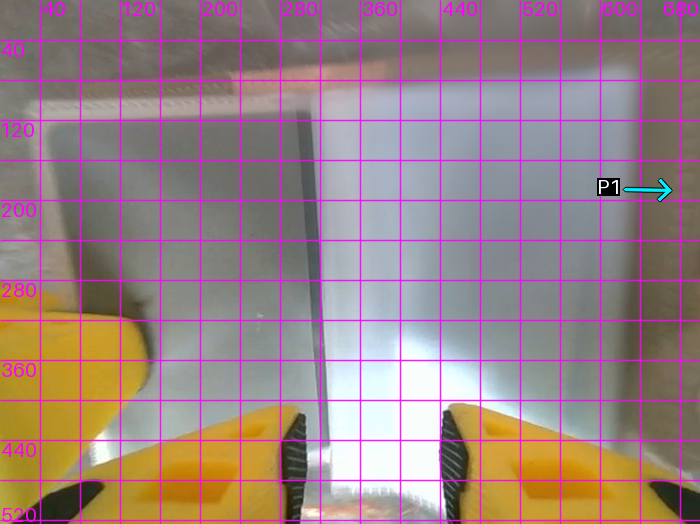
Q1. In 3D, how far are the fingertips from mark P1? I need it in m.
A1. 0.069

